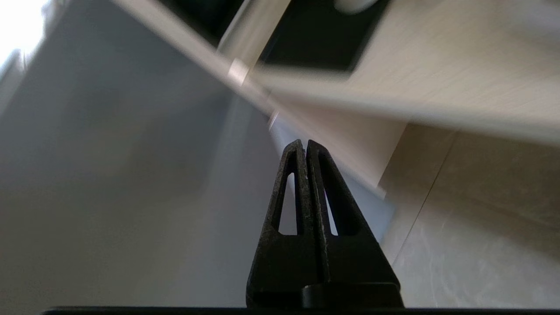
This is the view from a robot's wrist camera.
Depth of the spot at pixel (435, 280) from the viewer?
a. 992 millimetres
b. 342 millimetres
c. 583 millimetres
a
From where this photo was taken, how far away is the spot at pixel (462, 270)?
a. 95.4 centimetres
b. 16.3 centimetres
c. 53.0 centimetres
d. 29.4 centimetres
a
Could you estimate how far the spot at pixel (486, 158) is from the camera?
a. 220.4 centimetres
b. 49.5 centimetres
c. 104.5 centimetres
c
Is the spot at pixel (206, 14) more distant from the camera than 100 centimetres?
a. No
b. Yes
a
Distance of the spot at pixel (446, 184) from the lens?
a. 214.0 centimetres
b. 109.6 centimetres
b
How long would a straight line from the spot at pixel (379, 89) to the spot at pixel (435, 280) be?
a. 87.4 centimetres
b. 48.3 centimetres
a
